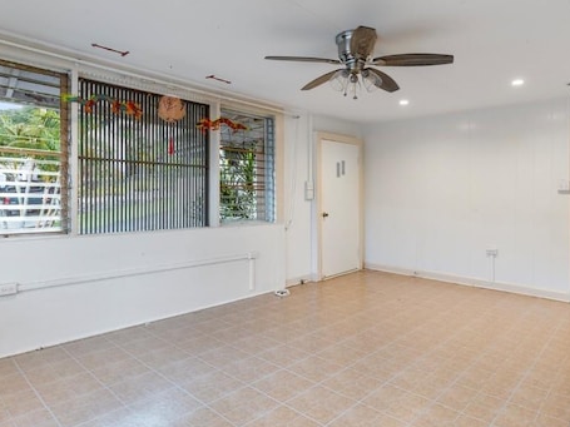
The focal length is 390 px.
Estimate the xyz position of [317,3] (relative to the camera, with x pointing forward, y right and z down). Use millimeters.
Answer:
(2353, 203, -1308)

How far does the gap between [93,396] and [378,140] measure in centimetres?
518

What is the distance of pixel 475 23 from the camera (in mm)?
2584

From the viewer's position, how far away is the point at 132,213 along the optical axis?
3.88 m

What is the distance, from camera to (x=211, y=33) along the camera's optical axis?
2.86 m

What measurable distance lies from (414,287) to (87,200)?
409cm

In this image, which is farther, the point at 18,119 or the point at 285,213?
the point at 285,213

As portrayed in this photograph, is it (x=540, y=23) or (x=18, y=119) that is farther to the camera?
(x=18, y=119)

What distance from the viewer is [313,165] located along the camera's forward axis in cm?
562

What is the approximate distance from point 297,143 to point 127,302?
2.97 meters

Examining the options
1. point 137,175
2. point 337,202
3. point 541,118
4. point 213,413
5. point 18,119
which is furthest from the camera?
point 337,202

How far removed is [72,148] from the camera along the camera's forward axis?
134 inches

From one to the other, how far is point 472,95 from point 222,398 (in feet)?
13.6

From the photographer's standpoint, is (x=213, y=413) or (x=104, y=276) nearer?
(x=213, y=413)

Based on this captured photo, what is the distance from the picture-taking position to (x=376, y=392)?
2.54 meters

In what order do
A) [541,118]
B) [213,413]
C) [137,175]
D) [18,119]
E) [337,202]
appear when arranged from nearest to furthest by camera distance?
1. [213,413]
2. [18,119]
3. [137,175]
4. [541,118]
5. [337,202]

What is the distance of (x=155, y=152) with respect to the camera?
404 cm

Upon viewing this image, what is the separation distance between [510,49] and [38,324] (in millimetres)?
4405

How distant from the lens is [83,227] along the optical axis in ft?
11.7

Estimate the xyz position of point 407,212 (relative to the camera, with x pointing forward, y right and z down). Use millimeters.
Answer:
(5989, 1906, -27)

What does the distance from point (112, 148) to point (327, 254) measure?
3.37 metres

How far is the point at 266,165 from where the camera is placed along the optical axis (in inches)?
205

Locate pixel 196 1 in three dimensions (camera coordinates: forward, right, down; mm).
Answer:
(2401, -557, -1331)
